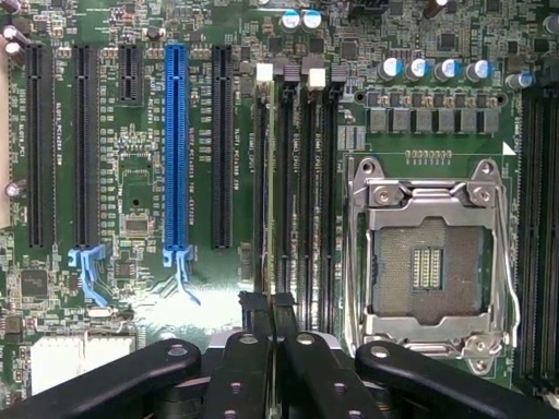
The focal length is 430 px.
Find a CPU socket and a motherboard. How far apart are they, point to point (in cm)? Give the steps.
CPU socket: at (429, 272), depth ≈ 20.0 cm
Motherboard: at (177, 134), depth ≈ 19.5 cm
Gap in the image plane ≈ 13.3 cm
Depth gap = 20.0 − 19.5 = 0.5 cm
Total distance = √(gap in the image plane² + depth gap²) = √(13.3² + 0.5²) = 13.3 cm
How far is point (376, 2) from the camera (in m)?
0.191
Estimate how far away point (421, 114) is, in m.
0.196
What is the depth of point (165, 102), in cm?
19.2
